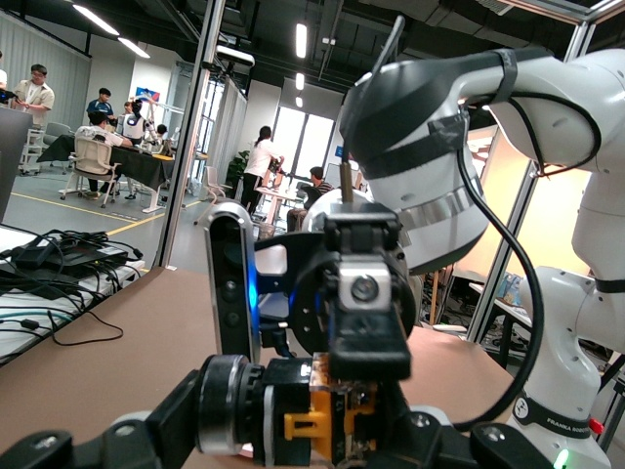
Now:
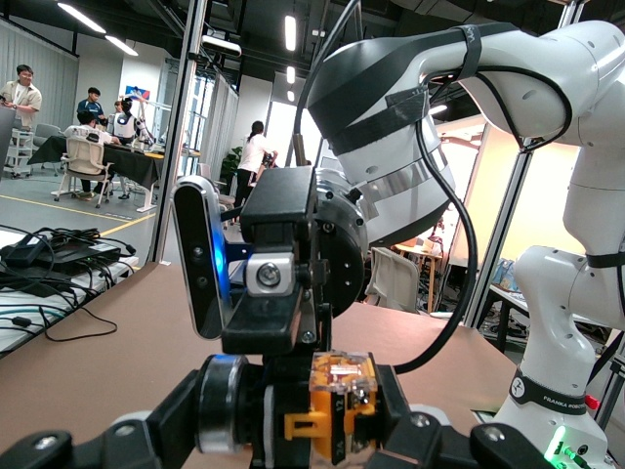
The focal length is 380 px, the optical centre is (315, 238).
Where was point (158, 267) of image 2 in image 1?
[164, 272]
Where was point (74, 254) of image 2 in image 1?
[82, 257]
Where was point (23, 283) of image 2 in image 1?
[32, 285]
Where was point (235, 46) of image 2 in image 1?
[249, 56]
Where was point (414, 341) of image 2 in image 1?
[417, 354]
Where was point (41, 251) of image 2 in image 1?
[50, 253]
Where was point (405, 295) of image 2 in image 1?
hidden
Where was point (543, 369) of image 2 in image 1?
[548, 391]
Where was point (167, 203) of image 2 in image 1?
[175, 209]
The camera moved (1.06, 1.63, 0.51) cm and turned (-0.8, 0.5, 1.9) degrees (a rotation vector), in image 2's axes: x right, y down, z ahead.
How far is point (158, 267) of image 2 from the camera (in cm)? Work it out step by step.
Same point in image 1: (164, 272)
Lens distortion: small
With the camera's turn undone = (164, 272) rotated by (0.8, -0.5, -1.9) degrees = (161, 272)
Shift in y = 272 - 267 = 5 px, too small to triangulate
Depth by eye ~ 132.8 cm
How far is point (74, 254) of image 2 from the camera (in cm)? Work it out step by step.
Same point in image 1: (82, 257)
Lens distortion: small
With the camera's turn undone = (82, 257) rotated by (0.8, -0.5, -1.9) degrees = (78, 260)
Shift in y = 260 - 254 = 6 px, too small to triangulate
Depth by eye ~ 111.6 cm
